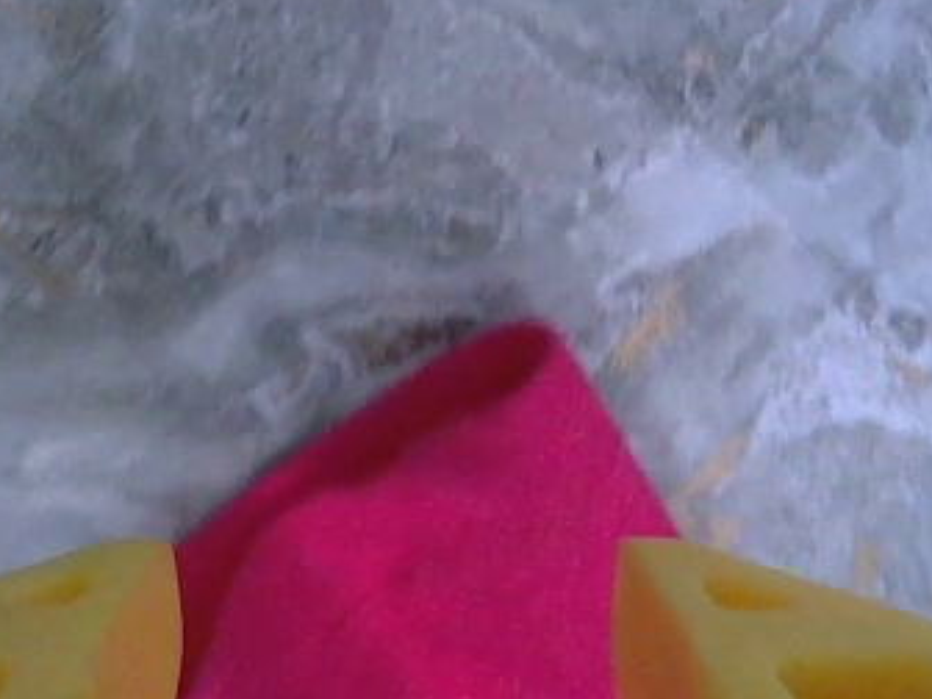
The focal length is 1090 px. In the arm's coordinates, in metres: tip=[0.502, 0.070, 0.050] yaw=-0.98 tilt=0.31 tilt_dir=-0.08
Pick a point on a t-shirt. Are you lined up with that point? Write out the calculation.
T-shirt: pixel (439, 464)
Going straight down, the gripper lands at: (349, 469)
Gap right in the picture ≈ 0.009 m
Gap up in the picture ≈ 0.000 m
Picture right, in the arm's axes = (cos(yaw), sin(yaw)) = (cos(-0.98), sin(-0.98)) = (0.557, -0.830)
Picture up, in the arm's axes = (-sin(yaw), cos(yaw)) = (0.830, 0.557)
Move = gap right · picture right + gap up · picture up = 0.009 · (0.557, -0.830) + 0.000 · (0.830, 0.557) = (0.005, -0.007) m
New position = tip + move = (0.502, 0.070) + (0.005, -0.007) = (0.507, 0.063) m
Distance to move = √(0.005² + (-0.007)²) = 0.009 m
Lined up (within 0.02 m)? 0.009 < 0.02, so yes
